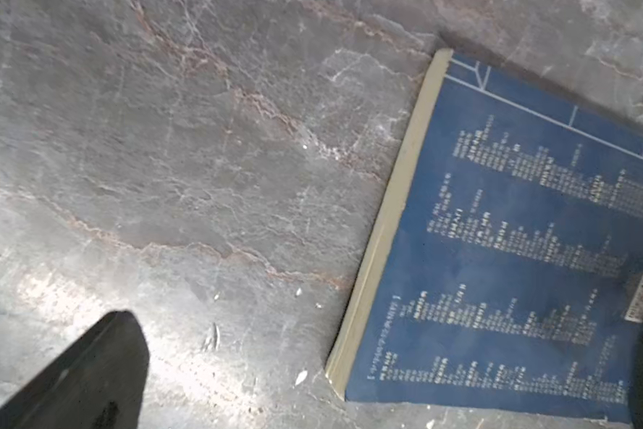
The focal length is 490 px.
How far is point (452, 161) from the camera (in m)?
0.194
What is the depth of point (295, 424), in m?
0.196
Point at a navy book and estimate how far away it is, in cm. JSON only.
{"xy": [526, 251], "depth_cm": 21.2}
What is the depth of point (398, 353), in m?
0.202
